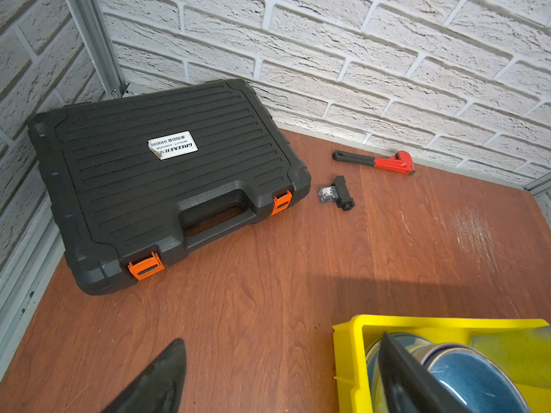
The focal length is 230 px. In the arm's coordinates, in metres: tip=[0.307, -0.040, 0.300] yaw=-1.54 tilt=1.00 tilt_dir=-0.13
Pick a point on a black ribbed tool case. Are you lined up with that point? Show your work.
Black ribbed tool case: at (139, 208)
Where the gripper would land if it went straight down: (235, 354)
Offset right in the picture ~ -0.149 m
Offset up in the picture ~ 0.164 m
Picture right, in the arm's axes = (cos(yaw), sin(yaw)) = (cos(-1.54), sin(-1.54)) = (0.031, -1.000)
Picture up, in the arm's axes = (-sin(yaw), cos(yaw)) = (1.000, 0.031)
Move = offset right * picture right + offset up * picture up = -0.149 * (0.031, -1.000) + 0.164 * (1.000, 0.031) = (0.159, 0.154) m
Goal = tip + move = (0.307, -0.040) + (0.159, 0.154) = (0.466, 0.114) m
Distance to move = sqrt(0.159**2 + 0.154**2) = 0.221 m
Lined up (within 0.02 m)? 0.221 >= 0.02, so no
